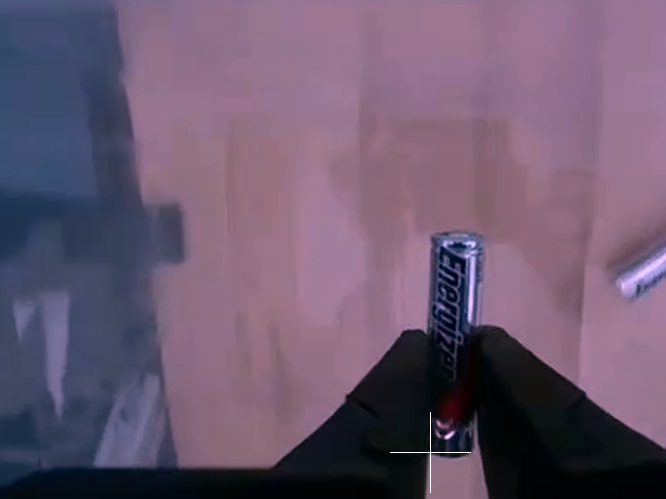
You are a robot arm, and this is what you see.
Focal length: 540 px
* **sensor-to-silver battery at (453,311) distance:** 9 cm
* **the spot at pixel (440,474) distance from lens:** 25 cm
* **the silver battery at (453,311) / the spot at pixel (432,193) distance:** 13 cm
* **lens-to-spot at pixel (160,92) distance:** 24 cm
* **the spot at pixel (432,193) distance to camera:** 22 cm
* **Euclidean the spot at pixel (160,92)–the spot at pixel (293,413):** 15 cm
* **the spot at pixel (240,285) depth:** 25 cm
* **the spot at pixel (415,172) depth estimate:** 22 cm
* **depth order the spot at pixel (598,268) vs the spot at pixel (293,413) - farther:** the spot at pixel (293,413)
